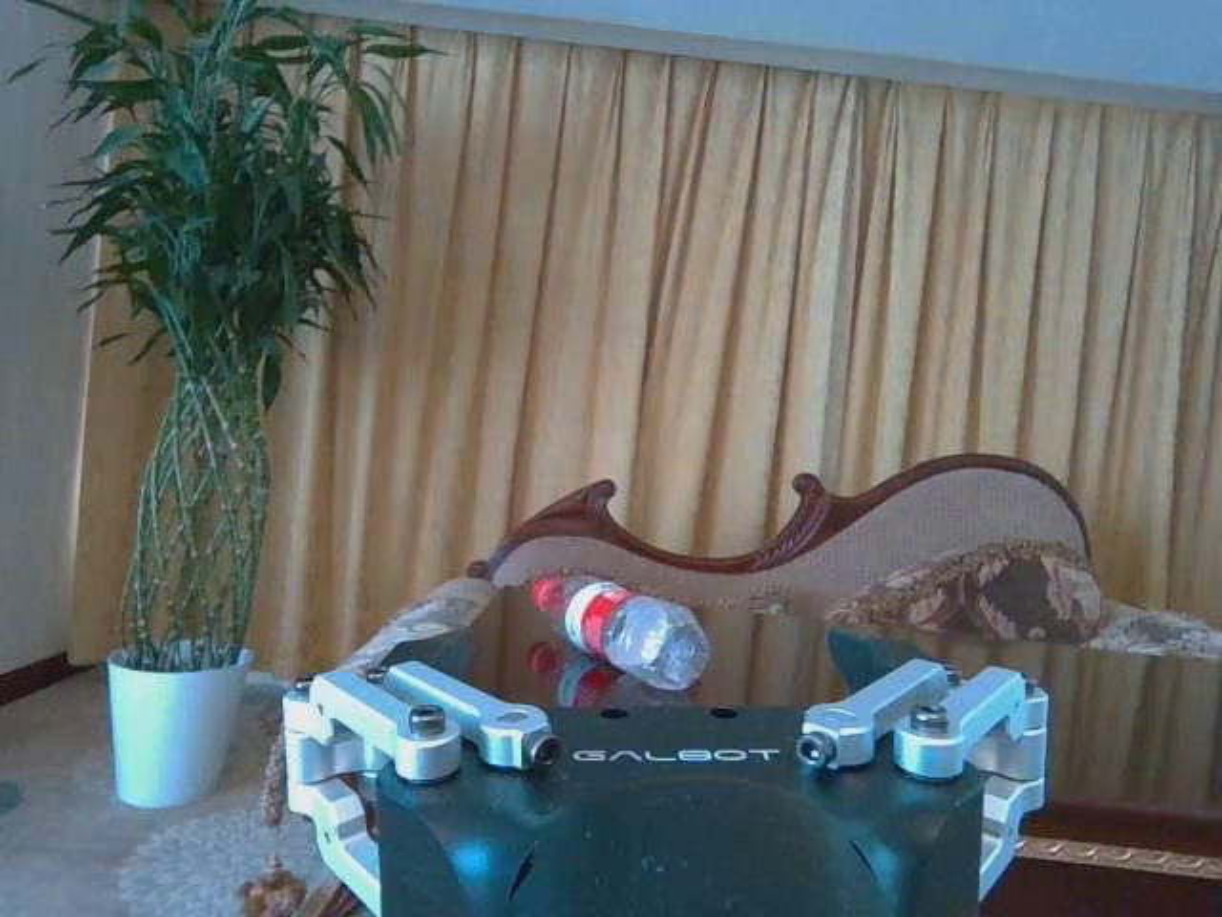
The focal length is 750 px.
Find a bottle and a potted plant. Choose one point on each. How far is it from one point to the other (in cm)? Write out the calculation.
Bottle: pixel (652, 639), depth: about 57.1 cm
Potted plant: pixel (214, 201), depth: about 175.5 cm
Offset in the image plane: about 122.8 cm
Depth offset = 175.5 - 57.1 = 118.4 cm
Straight-line distance = sqrt(offset in the image plane^2 + depth offset^2) = sqrt(122.8^2 + 118.4^2) = 170.6 cm
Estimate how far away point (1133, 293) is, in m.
2.626
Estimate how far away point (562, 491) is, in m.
2.542
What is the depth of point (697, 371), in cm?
259.3
